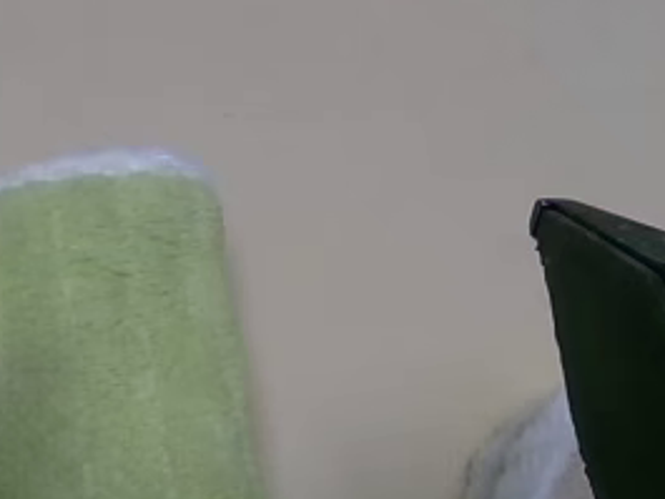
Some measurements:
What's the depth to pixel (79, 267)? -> about 180 mm
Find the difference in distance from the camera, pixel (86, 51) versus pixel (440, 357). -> about 75 mm
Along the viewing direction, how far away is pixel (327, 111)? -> about 282 mm
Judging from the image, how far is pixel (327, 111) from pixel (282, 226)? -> about 47 mm
